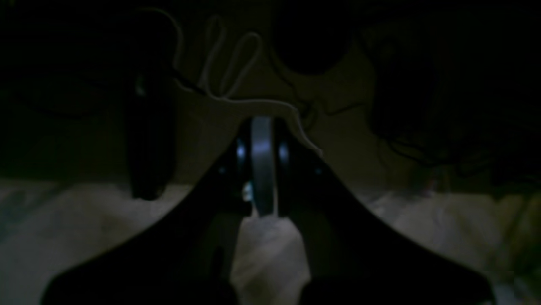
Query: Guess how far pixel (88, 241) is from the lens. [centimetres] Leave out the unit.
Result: 23.5
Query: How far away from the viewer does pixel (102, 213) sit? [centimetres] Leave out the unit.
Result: 22.9
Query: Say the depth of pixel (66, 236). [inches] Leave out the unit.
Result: 8.9
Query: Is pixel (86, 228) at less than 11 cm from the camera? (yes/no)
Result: no
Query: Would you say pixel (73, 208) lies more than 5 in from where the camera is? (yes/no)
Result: yes
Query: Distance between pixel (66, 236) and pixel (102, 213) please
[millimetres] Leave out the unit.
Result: 42
